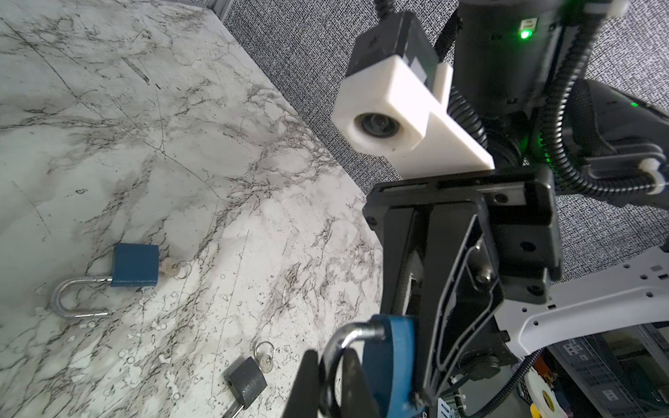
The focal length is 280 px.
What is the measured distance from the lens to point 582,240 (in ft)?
2.021

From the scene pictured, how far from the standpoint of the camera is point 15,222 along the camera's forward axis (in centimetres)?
22.1

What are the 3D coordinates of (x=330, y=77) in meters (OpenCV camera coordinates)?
(-0.010, -0.286, 0.649)

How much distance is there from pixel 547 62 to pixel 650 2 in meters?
0.509

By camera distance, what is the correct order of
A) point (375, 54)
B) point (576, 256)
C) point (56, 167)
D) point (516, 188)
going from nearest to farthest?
point (375, 54) → point (516, 188) → point (56, 167) → point (576, 256)

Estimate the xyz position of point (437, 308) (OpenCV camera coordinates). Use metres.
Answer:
(0.045, 0.040, 0.125)

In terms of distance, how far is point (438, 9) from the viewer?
532 millimetres

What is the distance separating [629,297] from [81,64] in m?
0.677

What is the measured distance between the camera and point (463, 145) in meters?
0.137

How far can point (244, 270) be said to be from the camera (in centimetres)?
34.0

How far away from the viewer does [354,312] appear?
0.435m

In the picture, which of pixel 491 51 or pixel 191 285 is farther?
pixel 191 285

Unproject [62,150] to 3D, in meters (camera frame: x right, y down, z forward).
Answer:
(-0.267, -0.054, 0.270)

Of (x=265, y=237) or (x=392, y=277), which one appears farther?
(x=265, y=237)

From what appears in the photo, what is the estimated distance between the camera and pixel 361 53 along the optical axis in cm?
12.5

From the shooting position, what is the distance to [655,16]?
17.54 inches

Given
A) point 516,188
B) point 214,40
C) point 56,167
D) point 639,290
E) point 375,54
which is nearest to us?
point 375,54

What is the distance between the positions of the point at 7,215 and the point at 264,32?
23.62 inches

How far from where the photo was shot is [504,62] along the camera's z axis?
0.164 m

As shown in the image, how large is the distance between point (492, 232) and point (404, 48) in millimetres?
99

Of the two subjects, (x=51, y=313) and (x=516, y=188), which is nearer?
(x=516, y=188)

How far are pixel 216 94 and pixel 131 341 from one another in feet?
1.231

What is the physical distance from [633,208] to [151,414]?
817 millimetres
